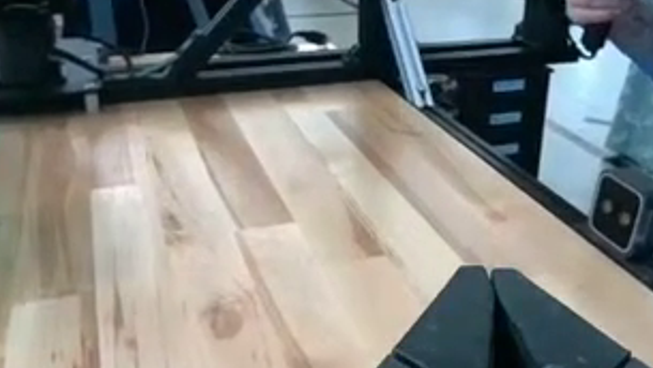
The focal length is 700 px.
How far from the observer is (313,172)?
0.58 metres

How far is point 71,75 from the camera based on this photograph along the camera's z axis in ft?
2.44

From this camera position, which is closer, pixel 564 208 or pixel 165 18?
pixel 564 208

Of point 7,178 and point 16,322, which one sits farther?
point 7,178

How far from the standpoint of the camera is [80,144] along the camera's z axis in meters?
0.65

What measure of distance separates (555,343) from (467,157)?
54.3 cm

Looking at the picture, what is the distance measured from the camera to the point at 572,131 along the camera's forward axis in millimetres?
2954

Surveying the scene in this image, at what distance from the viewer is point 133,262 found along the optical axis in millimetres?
463

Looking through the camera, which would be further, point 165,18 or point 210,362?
point 165,18

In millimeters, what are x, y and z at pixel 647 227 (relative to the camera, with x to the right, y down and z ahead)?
(204, 28, 418)

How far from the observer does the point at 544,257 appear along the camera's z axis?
0.45 metres

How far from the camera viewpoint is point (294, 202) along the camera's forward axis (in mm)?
535

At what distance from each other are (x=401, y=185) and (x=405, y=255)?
108 millimetres

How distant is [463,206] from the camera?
0.53 m

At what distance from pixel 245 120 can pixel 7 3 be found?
238 millimetres

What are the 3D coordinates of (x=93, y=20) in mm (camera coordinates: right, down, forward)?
(-565, -404, 1808)

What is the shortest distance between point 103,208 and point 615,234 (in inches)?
14.36

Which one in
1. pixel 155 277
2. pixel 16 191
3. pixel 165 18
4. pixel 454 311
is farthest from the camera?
pixel 165 18

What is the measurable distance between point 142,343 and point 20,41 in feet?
1.42

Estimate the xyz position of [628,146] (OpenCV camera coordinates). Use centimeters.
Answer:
(116.3, -14.5, 253.9)

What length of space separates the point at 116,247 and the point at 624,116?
242.8cm

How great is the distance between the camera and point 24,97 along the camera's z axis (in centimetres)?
71.3

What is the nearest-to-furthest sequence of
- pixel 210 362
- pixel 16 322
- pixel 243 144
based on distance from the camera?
pixel 210 362 → pixel 16 322 → pixel 243 144
